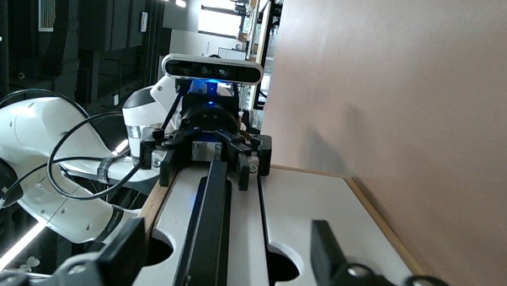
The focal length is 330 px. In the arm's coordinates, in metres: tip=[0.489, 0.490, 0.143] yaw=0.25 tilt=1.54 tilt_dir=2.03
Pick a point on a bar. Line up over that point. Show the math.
Bar: pixel (203, 245)
Spot straight below the gripper: (502, 264)
Gap right in the image: about -0.008 m
Gap up in the image: about -0.004 m
Image right, in the arm's axes = (cos(yaw), sin(yaw)) = (cos(0.25), sin(0.25)) = (0.969, 0.247)
Image up, in the arm's axes = (-sin(yaw), cos(yaw)) = (-0.247, 0.969)
Move = gap right * image right + gap up * image up = -0.008 * (0.969, 0.247) + (-0.004) * (-0.247, 0.969) = (-0.007, -0.006) m
Target = tip + move = (0.489, 0.490) + (-0.007, -0.006) = (0.482, 0.484) m
Length of the move = sqrt((-0.007)^2 + (-0.006)^2) = 0.009 m
Lined up before the move (within 0.02 m)? 0.009 < 0.02, so yes
